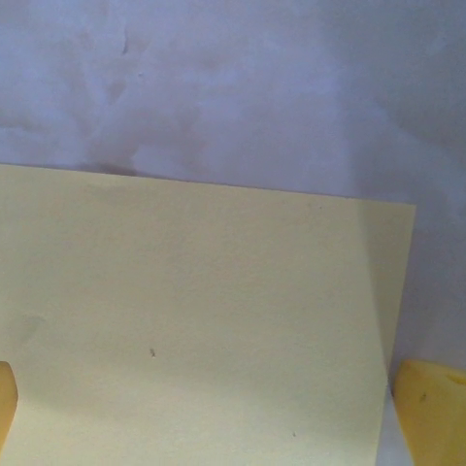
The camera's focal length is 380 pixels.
TCP correction for the paper at pixel 183,292 = 0.01m left, then 0.02m up
range to the paper at pixel 183,292 = 0.10m
